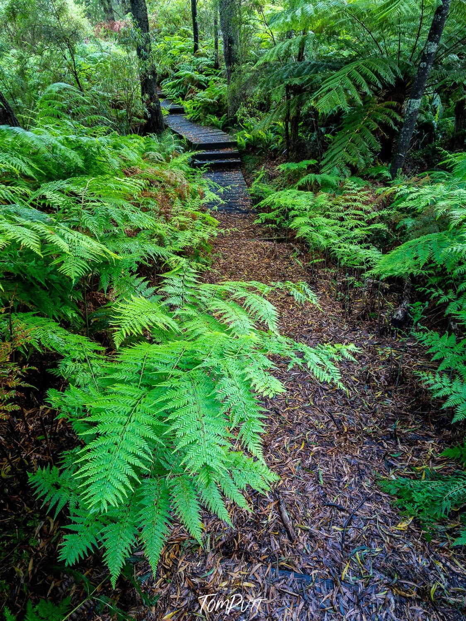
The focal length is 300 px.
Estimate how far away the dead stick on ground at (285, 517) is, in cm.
175.0
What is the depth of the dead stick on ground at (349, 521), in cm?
179.9
